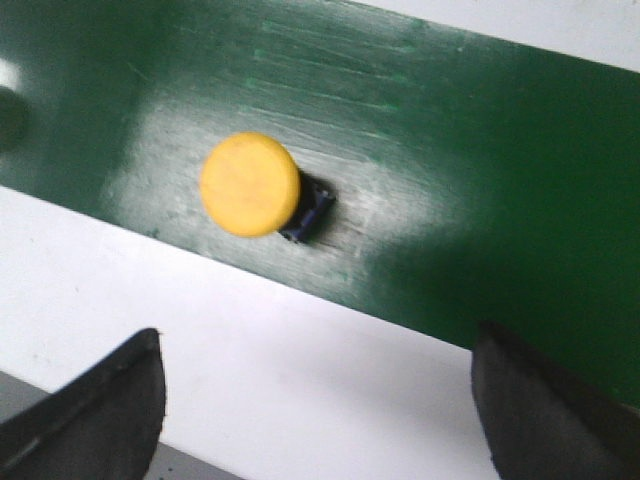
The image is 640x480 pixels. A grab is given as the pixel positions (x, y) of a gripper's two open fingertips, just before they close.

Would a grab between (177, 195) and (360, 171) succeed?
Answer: Yes

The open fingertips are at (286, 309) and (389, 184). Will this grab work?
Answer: No

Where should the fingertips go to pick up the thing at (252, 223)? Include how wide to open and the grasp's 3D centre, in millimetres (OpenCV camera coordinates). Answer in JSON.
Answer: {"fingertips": [[242, 258], [292, 122]], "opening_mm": 62, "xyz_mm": [-21, -16, 210]}

